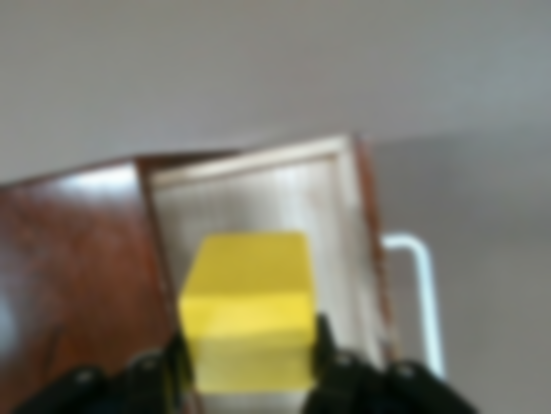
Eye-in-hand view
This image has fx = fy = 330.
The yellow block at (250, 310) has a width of 5 cm.
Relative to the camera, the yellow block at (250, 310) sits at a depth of 12 cm.
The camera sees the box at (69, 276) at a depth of 22 cm.
